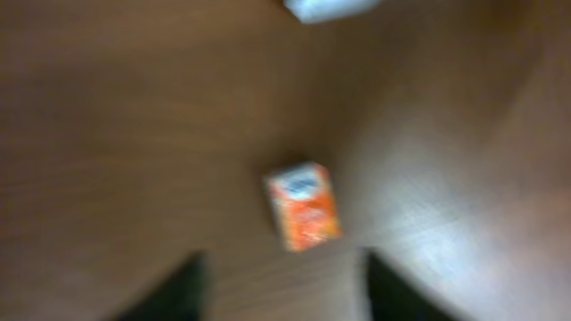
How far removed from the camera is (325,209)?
271 mm

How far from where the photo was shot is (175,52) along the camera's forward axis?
25.4 centimetres

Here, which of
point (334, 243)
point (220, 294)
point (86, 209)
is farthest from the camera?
point (334, 243)

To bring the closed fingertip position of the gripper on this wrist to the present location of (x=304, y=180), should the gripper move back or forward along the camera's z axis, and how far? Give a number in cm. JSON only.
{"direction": "forward", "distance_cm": 16.9}

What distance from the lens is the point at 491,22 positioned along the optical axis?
0.330 meters

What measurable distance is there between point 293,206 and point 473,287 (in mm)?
283

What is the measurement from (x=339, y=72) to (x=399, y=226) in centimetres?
18.5

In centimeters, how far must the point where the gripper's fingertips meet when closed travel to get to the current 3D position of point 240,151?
19.2

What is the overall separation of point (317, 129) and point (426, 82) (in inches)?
5.38

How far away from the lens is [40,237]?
0.803ft

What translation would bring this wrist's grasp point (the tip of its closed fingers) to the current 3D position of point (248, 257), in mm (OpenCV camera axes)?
(-37, 63, 196)

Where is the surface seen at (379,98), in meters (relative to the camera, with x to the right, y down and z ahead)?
(0.099, -0.066, 0.306)

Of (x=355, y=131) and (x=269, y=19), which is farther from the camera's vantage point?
(x=355, y=131)

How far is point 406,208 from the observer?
0.329 m

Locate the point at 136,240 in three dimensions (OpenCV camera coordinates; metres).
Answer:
(-0.138, 0.073, 0.264)

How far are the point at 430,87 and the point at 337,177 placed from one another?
5.74 inches

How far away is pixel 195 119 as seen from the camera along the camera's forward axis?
264 millimetres

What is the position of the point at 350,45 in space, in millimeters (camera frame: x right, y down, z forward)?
(65, -116, 292)

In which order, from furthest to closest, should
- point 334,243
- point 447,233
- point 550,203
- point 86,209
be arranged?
point 550,203 > point 447,233 > point 334,243 > point 86,209

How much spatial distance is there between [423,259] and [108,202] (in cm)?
34.3

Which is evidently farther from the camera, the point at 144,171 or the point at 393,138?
the point at 393,138

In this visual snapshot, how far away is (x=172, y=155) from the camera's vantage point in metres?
0.263

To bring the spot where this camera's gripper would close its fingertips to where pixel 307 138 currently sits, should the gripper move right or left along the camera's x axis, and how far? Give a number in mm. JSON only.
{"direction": "right", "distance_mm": 22}

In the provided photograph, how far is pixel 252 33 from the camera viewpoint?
0.878ft

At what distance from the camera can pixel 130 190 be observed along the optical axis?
258mm

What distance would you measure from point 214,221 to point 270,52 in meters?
0.170

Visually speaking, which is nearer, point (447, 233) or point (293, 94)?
point (293, 94)
